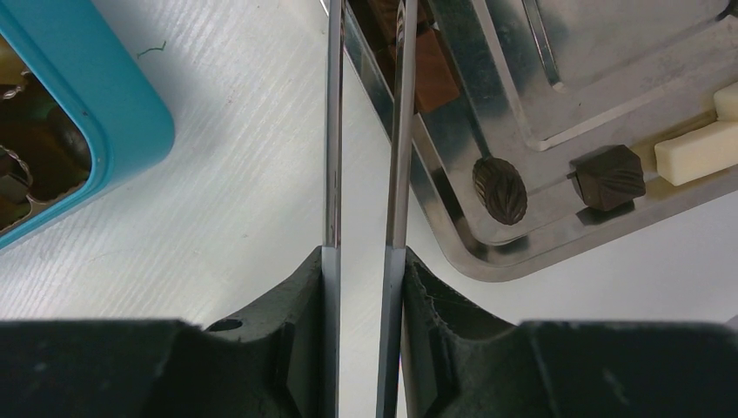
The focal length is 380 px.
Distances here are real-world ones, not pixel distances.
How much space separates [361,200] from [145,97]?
0.388ft

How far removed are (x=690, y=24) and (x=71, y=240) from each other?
0.350 meters

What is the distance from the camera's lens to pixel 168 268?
9.01 inches

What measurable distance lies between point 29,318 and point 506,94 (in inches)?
12.67

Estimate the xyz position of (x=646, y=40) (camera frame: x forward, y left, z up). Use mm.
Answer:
(181, -136, 83)

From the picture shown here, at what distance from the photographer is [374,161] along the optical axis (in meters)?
0.204

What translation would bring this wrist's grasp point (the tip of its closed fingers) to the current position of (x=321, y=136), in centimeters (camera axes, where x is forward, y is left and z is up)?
(5.0, 2.3, 5.6)

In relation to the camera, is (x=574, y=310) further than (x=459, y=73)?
Yes

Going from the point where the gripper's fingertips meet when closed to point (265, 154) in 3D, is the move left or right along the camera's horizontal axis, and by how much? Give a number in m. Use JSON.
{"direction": "left", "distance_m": 0.053}

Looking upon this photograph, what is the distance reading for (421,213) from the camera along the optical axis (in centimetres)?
21.6

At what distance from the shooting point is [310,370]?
0.259ft

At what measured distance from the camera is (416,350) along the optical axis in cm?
7.8

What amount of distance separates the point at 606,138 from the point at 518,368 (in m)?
0.206

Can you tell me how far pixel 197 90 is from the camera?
19.0 centimetres

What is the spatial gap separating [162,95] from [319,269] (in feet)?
0.465

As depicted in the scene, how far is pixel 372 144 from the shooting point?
0.201 metres

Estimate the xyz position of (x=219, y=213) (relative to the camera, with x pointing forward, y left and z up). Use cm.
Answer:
(21.6, 8.5, -0.2)

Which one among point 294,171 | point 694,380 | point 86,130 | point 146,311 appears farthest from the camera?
point 146,311

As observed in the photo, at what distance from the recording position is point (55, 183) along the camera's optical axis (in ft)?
0.537

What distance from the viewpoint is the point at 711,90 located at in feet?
0.623

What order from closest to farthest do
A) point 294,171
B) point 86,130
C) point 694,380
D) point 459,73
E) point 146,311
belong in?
point 694,380
point 86,130
point 459,73
point 294,171
point 146,311

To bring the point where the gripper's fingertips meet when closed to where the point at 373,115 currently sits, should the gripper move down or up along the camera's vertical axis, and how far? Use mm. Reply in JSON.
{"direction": "up", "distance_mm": 66}

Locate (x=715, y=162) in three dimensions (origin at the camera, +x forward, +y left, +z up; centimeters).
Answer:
(18.7, -17.5, 2.4)

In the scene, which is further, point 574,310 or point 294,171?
point 574,310

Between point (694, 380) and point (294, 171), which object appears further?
point (294, 171)

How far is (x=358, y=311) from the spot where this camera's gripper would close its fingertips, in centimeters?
10.3

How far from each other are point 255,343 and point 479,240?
7.62 inches
